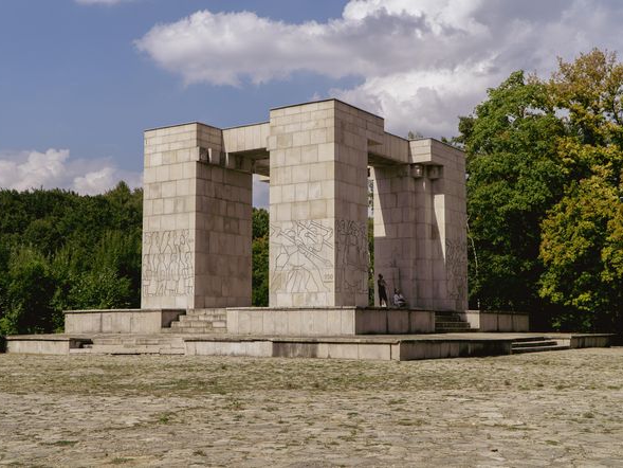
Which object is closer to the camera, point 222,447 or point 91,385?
point 222,447

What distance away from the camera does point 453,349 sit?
19.4 metres

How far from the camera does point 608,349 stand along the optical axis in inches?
1069

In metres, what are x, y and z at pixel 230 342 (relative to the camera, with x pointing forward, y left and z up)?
(19.13, 2.05, -2.73)

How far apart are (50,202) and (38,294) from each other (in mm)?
45844

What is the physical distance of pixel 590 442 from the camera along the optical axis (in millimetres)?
7172

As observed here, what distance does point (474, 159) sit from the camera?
128ft

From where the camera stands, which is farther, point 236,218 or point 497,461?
point 236,218

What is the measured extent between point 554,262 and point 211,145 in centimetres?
1535

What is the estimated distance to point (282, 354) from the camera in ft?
60.3

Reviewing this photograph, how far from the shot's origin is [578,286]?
33359 millimetres

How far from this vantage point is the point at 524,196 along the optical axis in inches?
1383

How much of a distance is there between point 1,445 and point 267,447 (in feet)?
8.01

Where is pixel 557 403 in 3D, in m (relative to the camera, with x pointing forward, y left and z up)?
(10.02, -3.23, -2.22)

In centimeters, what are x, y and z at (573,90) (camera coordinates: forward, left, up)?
(3436, -1178, 644)

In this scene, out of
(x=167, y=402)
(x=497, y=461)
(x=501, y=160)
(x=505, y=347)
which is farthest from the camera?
(x=501, y=160)

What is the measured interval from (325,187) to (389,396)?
1535cm

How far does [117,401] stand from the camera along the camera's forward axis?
10.1 m

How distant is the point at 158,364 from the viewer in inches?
659

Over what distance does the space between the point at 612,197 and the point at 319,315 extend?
15.6 meters

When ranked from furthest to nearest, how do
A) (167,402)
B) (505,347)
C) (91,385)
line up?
(505,347)
(91,385)
(167,402)

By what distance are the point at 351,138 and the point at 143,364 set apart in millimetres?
12517

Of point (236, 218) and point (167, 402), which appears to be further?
point (236, 218)
